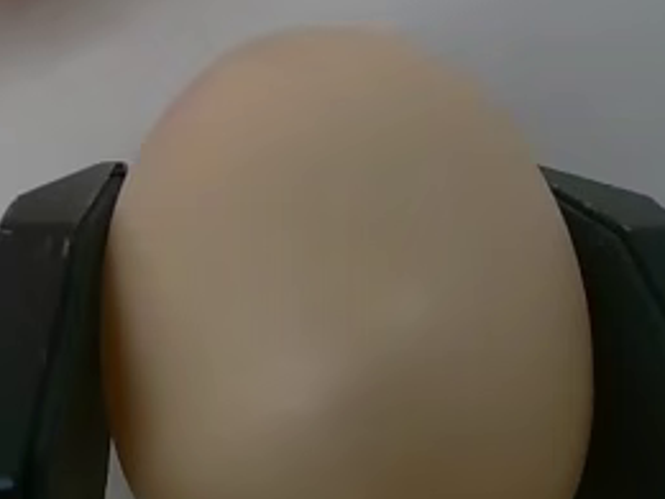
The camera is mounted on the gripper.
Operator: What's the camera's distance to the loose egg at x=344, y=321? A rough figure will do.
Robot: 0.07 m
